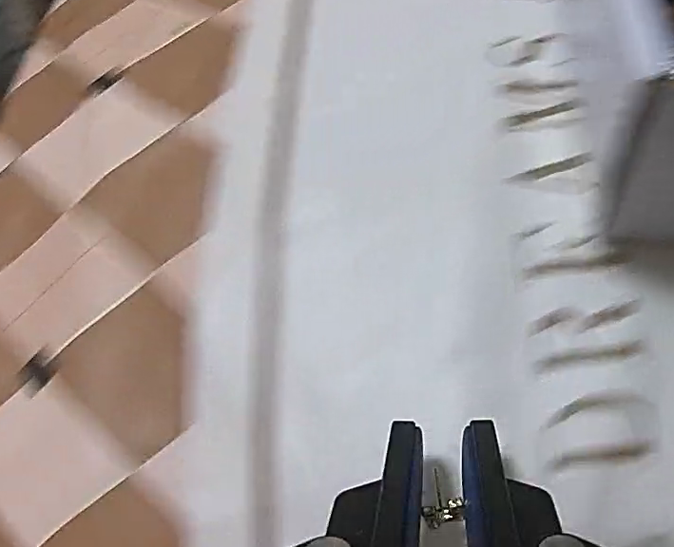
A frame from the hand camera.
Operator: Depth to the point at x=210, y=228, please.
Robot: 182 millimeters
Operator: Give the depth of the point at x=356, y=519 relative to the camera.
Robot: 88 millimeters
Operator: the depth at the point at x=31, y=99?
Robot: 236 millimeters
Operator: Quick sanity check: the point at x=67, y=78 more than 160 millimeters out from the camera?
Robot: yep
